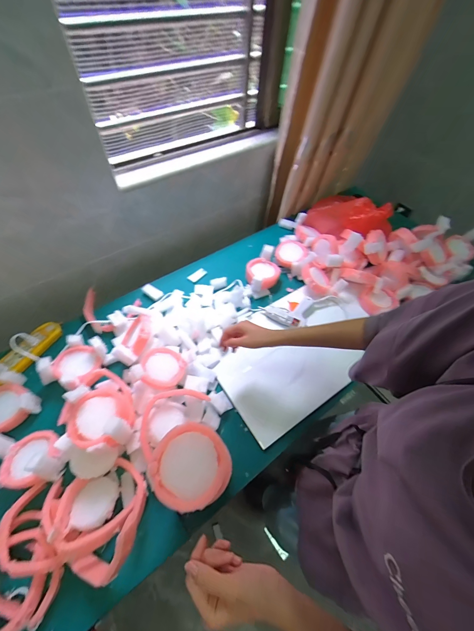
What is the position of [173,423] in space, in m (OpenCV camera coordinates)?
(-0.132, 0.223, 0.535)

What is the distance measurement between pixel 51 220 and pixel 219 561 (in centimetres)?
76.8

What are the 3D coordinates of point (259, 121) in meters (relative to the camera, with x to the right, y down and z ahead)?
(0.079, -0.671, 0.893)

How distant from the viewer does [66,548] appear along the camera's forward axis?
0.415 m

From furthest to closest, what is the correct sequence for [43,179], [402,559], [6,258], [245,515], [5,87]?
[245,515]
[6,258]
[43,179]
[5,87]
[402,559]

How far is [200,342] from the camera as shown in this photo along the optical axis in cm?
68.4

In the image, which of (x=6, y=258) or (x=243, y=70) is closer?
(x=6, y=258)

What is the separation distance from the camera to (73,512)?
17.56 inches

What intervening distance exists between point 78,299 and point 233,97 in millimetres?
799

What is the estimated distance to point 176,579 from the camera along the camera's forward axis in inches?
41.07

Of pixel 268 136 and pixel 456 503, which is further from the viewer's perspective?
pixel 268 136

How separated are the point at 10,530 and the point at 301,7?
1300mm

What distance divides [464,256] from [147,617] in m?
1.742

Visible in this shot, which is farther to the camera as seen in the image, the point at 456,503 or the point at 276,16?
the point at 276,16

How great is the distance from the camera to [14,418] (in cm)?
54.5

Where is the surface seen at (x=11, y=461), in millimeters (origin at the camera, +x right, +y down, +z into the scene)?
(-437, 284, 502)

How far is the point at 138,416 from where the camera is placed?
1.809 feet

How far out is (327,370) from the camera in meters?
0.659

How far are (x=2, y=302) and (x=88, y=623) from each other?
748 mm

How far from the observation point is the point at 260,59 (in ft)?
2.479

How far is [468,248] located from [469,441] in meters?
0.941

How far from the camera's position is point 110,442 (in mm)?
450

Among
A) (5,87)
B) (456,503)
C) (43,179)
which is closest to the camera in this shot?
(456,503)
